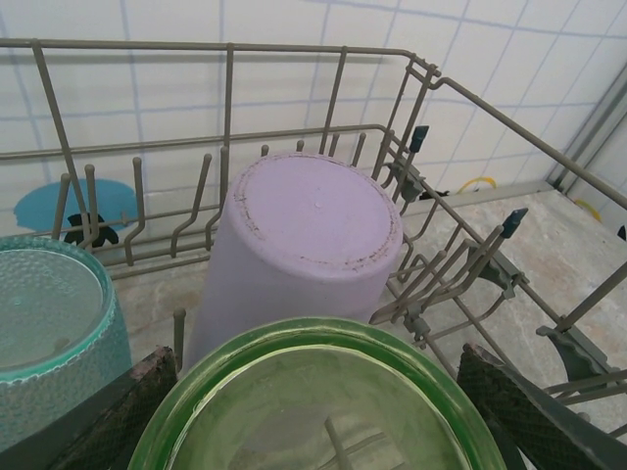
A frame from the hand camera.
Which horizontal direction in the camera image points from the teal cup at 49,324 toward the lavender cup at 305,236: left or right?
A. right
B. left
A
In the horizontal range covered by the lavender cup at 305,236 and the teal cup at 49,324, is the lavender cup at 305,236 at the right or left end?
A. left
B. right
B
Looking from the bottom of the picture upward, is the lavender cup at 305,236 seen earlier than the teal cup at 49,324?
A. no
B. yes
A
If your eyes travel down the frame, which of the teal cup at 49,324 or the lavender cup at 305,236 is the final one they meet?
A. the lavender cup
B. the teal cup
B
